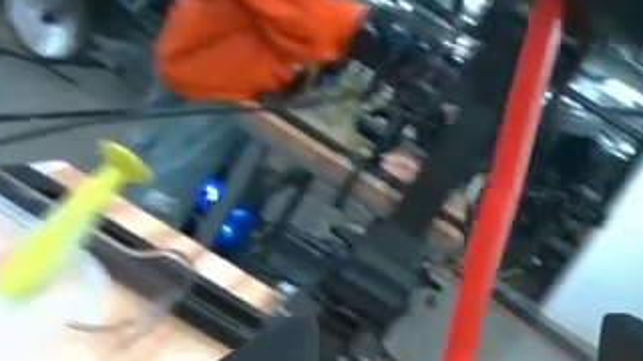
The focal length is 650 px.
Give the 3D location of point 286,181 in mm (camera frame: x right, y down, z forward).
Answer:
(-140, 9, 2812)

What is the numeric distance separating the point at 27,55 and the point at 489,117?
4.03 m

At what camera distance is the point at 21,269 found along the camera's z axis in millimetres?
329

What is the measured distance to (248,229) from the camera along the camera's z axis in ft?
8.26

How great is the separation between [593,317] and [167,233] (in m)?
4.00

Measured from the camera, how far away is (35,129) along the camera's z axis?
322.7 cm

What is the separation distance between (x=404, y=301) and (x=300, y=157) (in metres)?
1.28

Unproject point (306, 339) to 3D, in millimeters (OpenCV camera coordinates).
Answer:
(-2, 24, 96)

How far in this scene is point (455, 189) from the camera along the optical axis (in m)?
0.61

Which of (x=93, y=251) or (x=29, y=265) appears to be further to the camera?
(x=93, y=251)

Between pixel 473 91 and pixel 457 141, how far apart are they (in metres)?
0.05

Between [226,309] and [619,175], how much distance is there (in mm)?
4083

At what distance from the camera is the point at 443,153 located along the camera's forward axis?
0.61m

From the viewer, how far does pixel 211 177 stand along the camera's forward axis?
2488 millimetres

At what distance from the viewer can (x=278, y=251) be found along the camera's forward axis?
2751 millimetres

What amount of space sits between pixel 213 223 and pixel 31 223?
5.324 ft

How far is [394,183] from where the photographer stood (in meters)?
1.91

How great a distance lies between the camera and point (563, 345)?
14.120 ft

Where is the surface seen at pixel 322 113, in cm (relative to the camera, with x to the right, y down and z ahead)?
(1.1, -22.5, 225.8)
